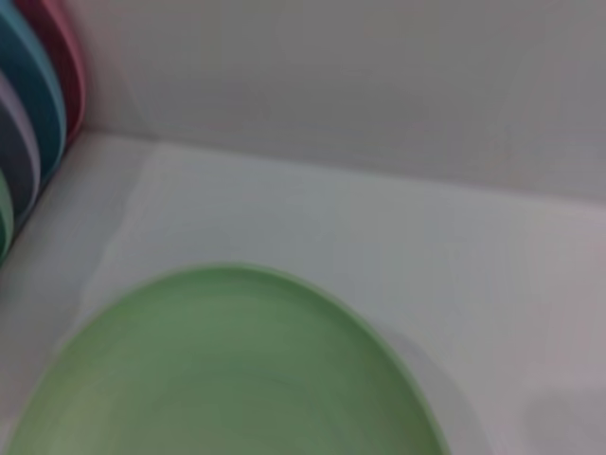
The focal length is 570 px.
depth of the surface at (414, 339)
A rough figure will do. Answer in a sentence.
Along the camera's viewing axis, the surface at (414, 339) is 0.34 m out.
Compute the norm of the vector from the surface at (342, 92) to the surface at (428, 176). A rough figure will do. Answer in a sentence.
The surface at (428, 176) lies at a distance from the surface at (342, 92) of about 0.09 m.
Please compare the surface at (401, 90) and the surface at (428, 176) and say which is nearer to the camera. Answer in a sentence.
In this photo, of the surface at (401, 90) and the surface at (428, 176), the one closer to the camera is the surface at (401, 90).
please estimate depth for the surface at (342, 92)
A rough figure will do. Answer in a sentence.
The surface at (342, 92) sits 0.36 m from the camera.
